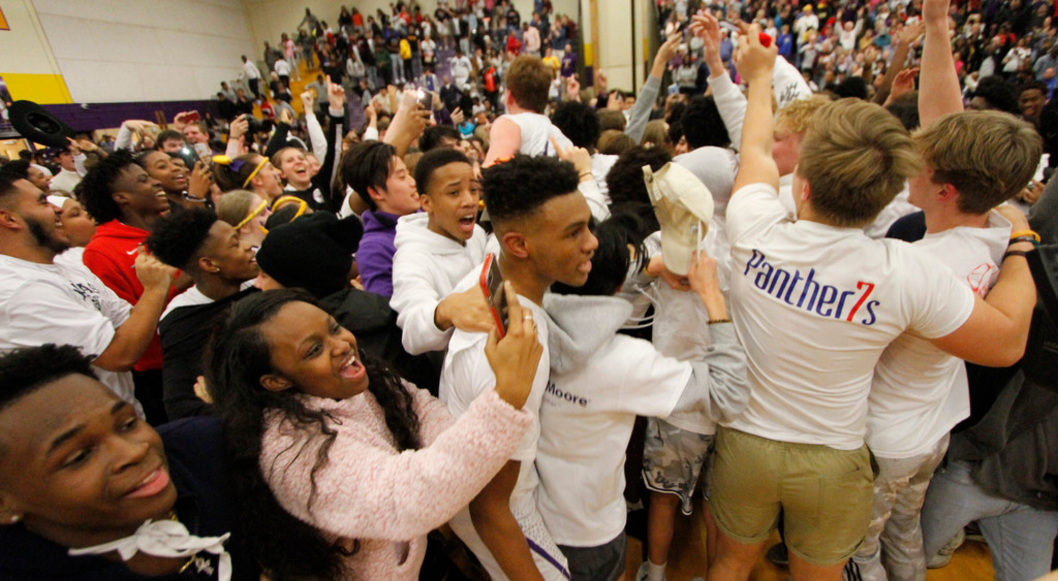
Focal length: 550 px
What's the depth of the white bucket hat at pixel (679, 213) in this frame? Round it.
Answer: 115 cm
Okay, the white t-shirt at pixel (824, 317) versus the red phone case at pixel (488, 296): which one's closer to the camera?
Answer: the red phone case
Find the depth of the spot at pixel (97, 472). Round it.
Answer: 81 cm
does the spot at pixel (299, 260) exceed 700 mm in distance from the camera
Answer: yes
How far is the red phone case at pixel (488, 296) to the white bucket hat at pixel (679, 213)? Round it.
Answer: 45 cm
